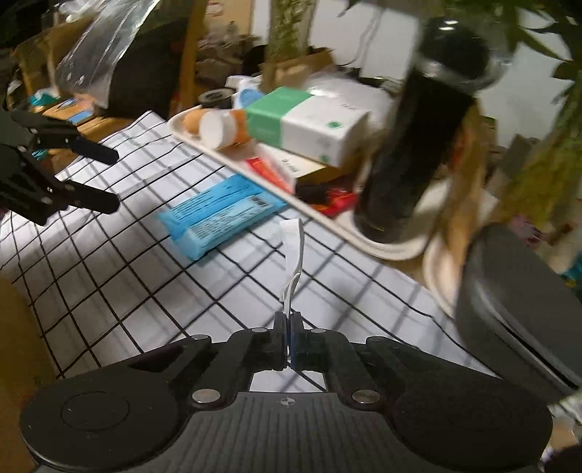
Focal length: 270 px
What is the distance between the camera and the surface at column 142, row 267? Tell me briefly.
About 243 mm from the camera.

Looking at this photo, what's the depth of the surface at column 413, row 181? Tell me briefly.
Around 231 mm.

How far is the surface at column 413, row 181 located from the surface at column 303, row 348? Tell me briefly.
204 mm

